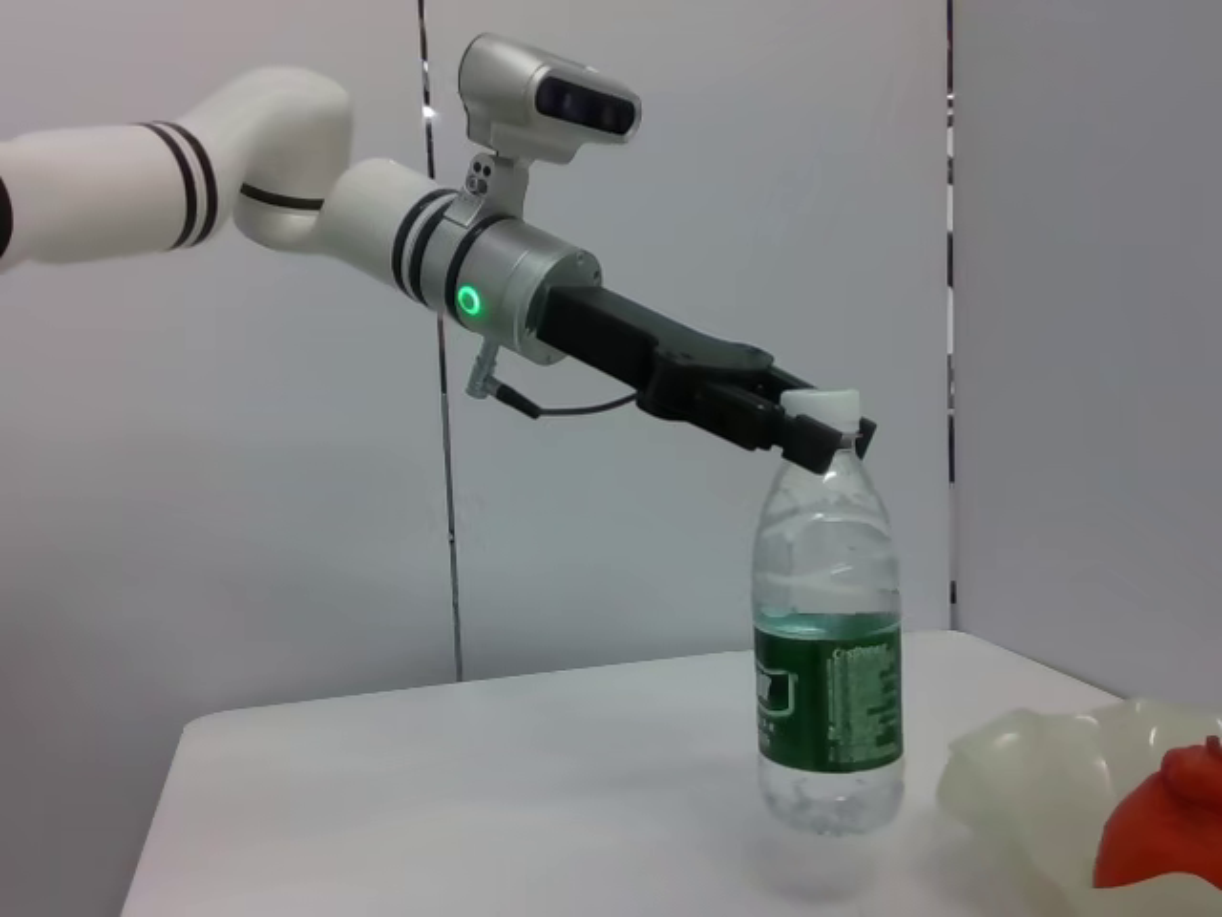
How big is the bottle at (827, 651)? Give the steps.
Actual span ≈ 18.2 cm
Endpoints: (823, 392), (830, 833)
Span in pixels = √((830 - 823)² + (833 - 392)²) = 441 px
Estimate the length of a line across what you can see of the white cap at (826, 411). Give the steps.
Actual span ≈ 3.0 cm
Endpoints: (787, 411), (860, 411)
Span in pixels = 860 - 787 = 73 px
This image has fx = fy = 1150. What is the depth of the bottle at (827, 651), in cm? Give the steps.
Depth = focal length × actual span / span in pixels = 1150 × 18.2 / 441 = 47.5 cm
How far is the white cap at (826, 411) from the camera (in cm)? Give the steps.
Depth = focal length × actual span / span in pixels = 1150 × 3.0 / 73 = 47.3 cm
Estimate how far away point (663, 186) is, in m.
0.870
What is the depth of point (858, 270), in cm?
90.5
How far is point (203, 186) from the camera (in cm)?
52.2
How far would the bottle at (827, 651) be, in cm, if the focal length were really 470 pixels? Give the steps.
Depth = focal length × actual span / span in pixels = 470 × 18.2 / 441 = 19.4 cm
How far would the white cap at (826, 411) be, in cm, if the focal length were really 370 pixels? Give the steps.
Depth = focal length × actual span / span in pixels = 370 × 3.0 / 73 = 15.2 cm
